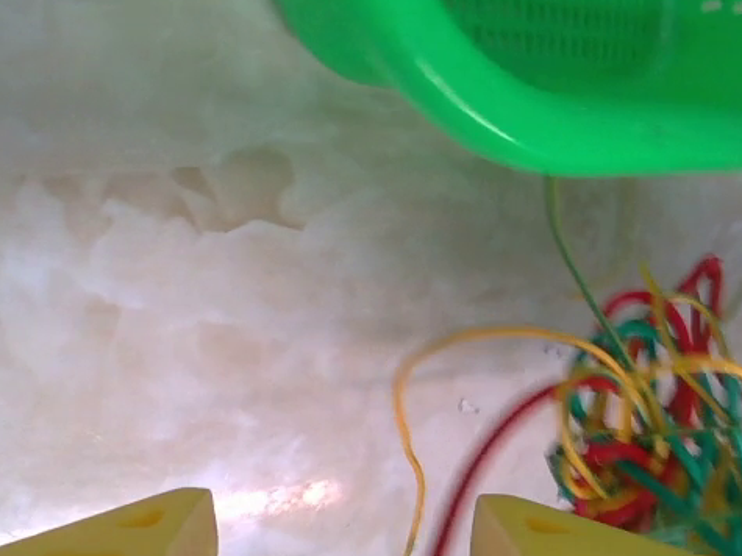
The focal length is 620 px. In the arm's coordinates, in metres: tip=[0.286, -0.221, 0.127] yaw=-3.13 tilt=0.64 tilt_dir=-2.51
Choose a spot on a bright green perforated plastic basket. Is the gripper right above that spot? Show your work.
Bright green perforated plastic basket: at (574, 46)
Where the gripper would land: (156, 376)
Offset right in the picture: about 0.171 m
Offset up in the picture: about 0.123 m
Picture right, in the arm's axes = (cos(yaw), sin(yaw)) = (cos(-3.13), sin(-3.13)) = (-1.000, -0.012)
Picture up, in the arm's axes = (-sin(yaw), cos(yaw)) = (0.012, -1.000)
Move = offset right * picture right + offset up * picture up = 0.171 * (-1.000, -0.012) + 0.123 * (0.012, -1.000) = (-0.170, -0.125) m
New position = tip + move = (0.286, -0.221) + (-0.170, -0.125) = (0.116, -0.346) m
Length of the move = sqrt((-0.170)^2 + (-0.125)^2) = 0.211 m
Lined up (within 0.02 m)? 0.211 >= 0.02, so no
